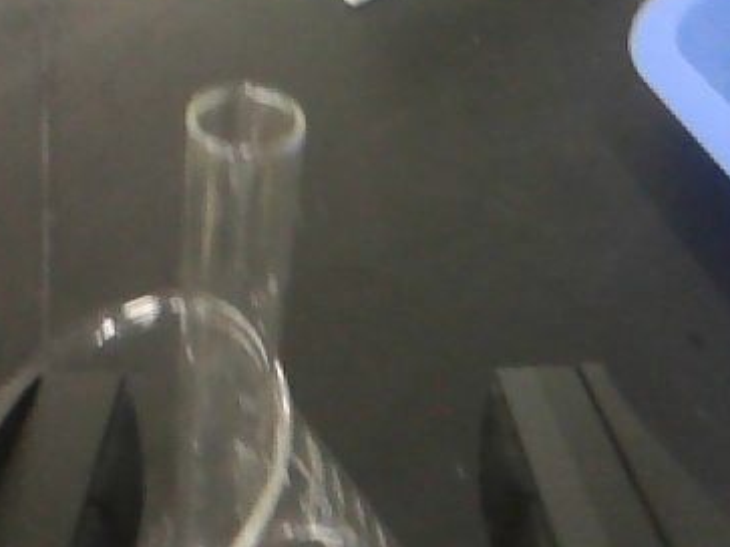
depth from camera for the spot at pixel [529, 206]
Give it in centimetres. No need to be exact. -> approximately 34 centimetres
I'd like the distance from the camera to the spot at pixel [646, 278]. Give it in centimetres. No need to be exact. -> approximately 30 centimetres
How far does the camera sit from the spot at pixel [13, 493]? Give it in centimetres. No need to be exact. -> approximately 9 centimetres
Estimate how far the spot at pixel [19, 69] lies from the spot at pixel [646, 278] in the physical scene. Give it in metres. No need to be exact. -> approximately 0.38 metres
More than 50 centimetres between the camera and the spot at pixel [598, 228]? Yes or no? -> no
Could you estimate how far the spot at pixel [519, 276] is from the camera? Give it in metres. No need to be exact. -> approximately 0.32 metres
